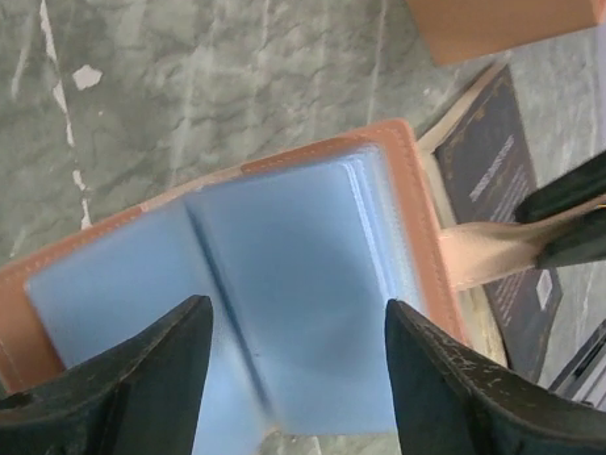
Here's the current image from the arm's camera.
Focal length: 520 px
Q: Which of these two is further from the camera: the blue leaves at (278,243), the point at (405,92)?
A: Probably the point at (405,92).
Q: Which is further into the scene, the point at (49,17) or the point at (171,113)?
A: Probably the point at (171,113).
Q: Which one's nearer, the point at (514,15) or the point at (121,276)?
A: I'd say the point at (121,276).
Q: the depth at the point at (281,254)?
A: Approximately 6.2 inches.
